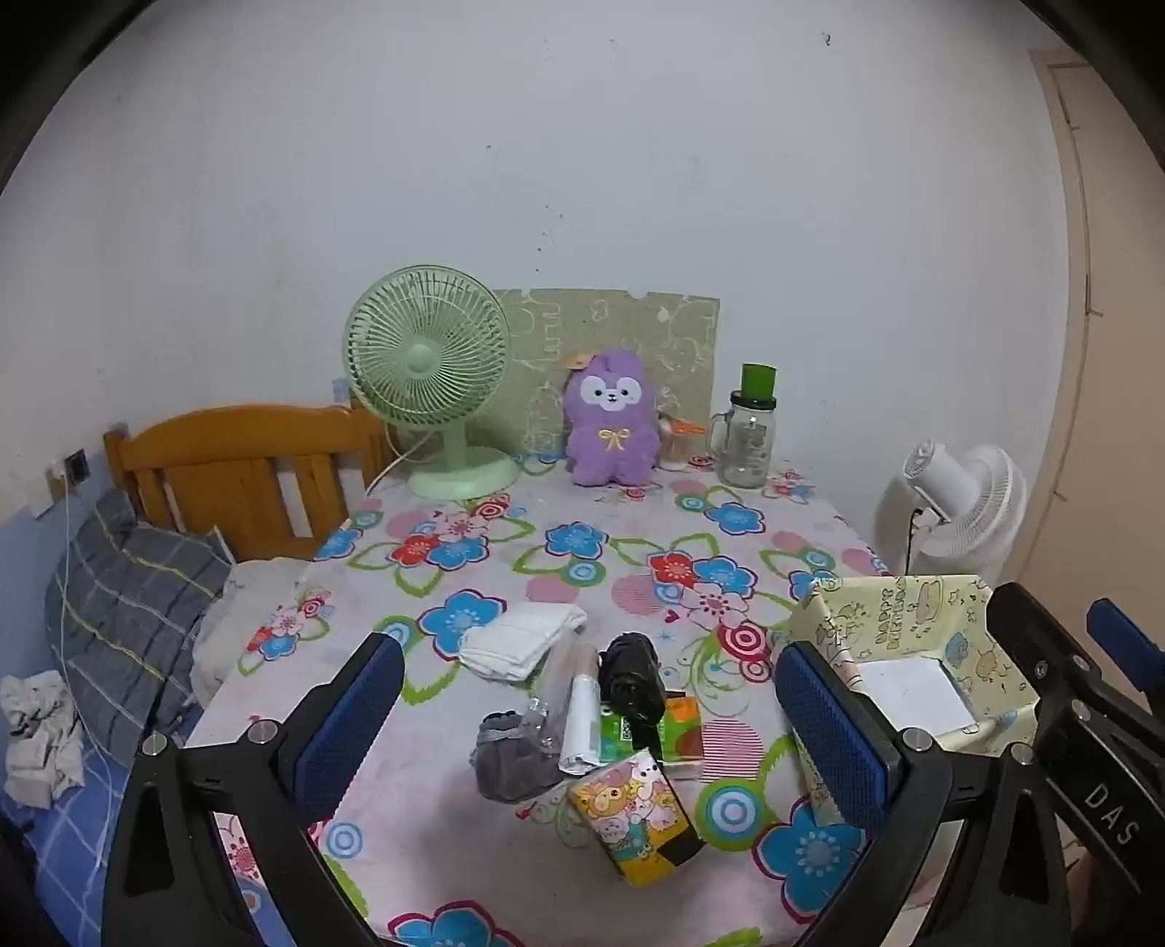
Taking horizontal pixel position as a number rising toward the right, does the green desk fan score higher than the purple plush toy?
Answer: No
When the purple plush toy and the green desk fan are slid together sideways, which edge of the purple plush toy makes contact, right or left?
Answer: Left
